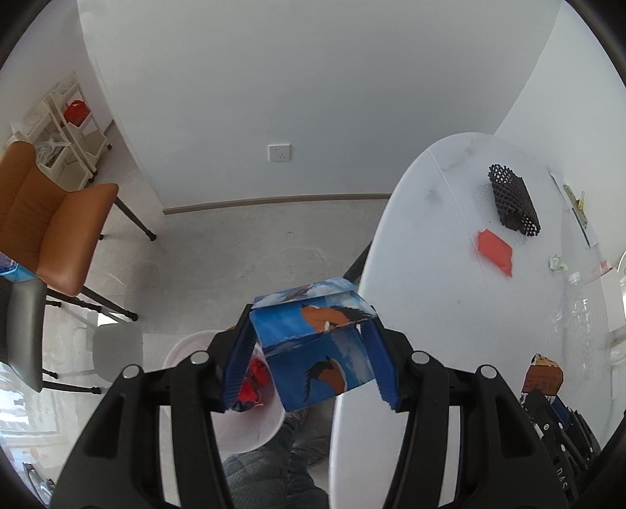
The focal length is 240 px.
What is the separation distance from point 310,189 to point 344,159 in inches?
9.46

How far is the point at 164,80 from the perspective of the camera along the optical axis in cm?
51.3

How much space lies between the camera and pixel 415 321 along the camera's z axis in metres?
0.24

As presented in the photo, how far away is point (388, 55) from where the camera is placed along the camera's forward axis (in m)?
0.54

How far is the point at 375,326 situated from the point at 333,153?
38.56 inches

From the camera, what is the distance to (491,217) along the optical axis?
315 millimetres

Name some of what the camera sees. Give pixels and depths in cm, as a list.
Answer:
- bin (250, 431): 41.3 cm

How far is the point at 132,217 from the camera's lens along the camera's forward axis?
2.865ft

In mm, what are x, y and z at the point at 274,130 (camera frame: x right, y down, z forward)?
(-129, -465, 812)

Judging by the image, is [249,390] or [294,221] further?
[294,221]

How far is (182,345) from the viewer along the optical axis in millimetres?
405

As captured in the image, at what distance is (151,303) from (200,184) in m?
0.60

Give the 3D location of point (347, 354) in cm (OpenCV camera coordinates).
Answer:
(1.9, 4.9, 11.1)

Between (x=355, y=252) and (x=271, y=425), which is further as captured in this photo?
(x=355, y=252)

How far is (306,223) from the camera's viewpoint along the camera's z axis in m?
1.17

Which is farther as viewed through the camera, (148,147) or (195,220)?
(195,220)

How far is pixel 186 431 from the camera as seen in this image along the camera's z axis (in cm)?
4.2

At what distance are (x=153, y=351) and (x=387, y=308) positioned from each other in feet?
3.43
